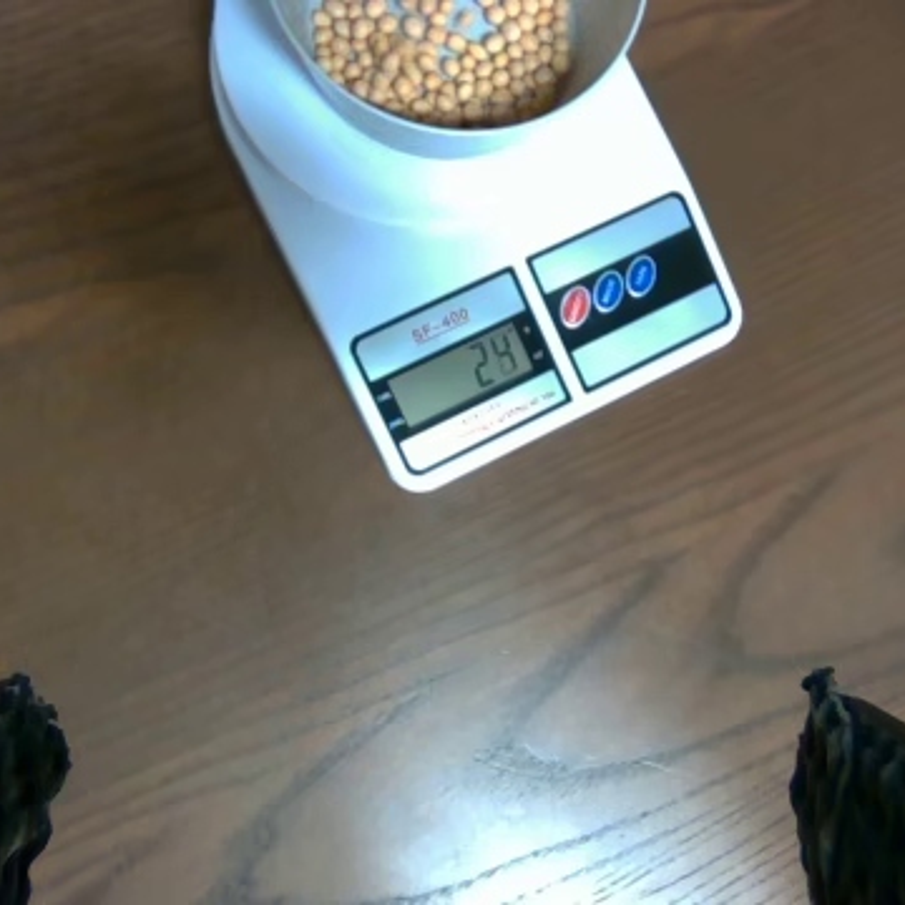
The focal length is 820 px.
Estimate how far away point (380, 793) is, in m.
0.306
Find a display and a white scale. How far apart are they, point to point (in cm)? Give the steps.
Display: at (483, 365), depth: about 30.3 cm
White scale: at (511, 272), depth: about 30.3 cm
Difference across the image: about 3.6 cm
Depth difference = 30.3 - 30.3 = 0.0 cm
Total distance = sqrt(difference across the image^2 + depth difference^2) = sqrt(3.6^2 + 0.0^2) = 3.6 cm
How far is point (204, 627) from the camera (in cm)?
30.3
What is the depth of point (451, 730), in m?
0.311
